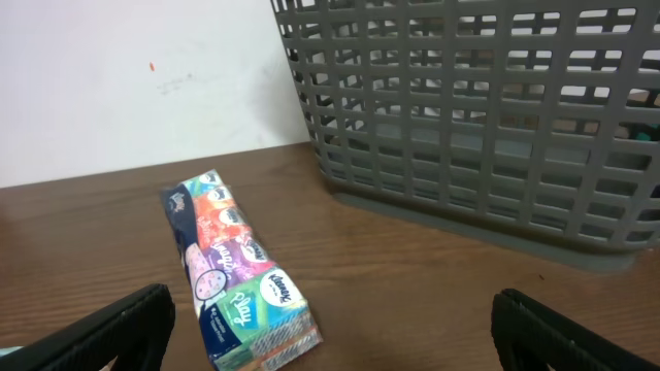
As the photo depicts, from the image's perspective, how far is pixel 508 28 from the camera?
0.732 feet

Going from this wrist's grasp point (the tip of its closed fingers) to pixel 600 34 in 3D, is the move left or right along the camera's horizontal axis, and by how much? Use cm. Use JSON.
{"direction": "right", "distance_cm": 16.2}

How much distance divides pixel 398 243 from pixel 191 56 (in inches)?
17.06

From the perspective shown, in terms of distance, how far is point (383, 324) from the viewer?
0.928ft

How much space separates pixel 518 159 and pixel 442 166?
65 mm

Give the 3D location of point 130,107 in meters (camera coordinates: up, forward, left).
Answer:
(0.131, 0.560, 0.340)

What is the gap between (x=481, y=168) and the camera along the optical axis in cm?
29.8

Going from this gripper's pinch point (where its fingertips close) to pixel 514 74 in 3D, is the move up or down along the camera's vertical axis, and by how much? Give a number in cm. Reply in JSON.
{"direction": "up", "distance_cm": 11.3}

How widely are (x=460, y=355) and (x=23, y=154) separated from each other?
737 mm

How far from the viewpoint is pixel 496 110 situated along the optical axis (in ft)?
0.85

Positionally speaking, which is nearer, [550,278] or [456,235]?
[550,278]

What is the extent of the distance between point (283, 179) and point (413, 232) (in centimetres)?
22.3

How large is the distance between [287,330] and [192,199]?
204mm

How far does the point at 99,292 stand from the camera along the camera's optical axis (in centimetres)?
34.8

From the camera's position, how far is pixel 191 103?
0.57 m

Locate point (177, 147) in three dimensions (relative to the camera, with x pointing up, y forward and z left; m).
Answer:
(0.069, 0.606, 0.281)

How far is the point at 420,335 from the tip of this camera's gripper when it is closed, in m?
0.21

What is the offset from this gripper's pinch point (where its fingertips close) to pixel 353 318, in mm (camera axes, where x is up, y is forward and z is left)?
(-82, 195, -19)

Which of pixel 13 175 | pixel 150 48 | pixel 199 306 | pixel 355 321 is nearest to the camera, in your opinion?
pixel 199 306

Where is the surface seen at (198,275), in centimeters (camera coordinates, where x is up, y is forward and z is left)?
(-7.3, 26.9, 10.8)

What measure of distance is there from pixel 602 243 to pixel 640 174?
7.4 centimetres

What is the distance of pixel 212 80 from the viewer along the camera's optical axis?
553 millimetres

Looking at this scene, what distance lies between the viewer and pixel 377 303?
30.2 centimetres

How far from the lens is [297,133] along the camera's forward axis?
0.62 m

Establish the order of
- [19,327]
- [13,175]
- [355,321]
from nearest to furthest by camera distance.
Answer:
[355,321]
[19,327]
[13,175]

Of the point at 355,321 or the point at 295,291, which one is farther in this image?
the point at 355,321

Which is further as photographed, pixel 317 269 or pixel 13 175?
pixel 13 175
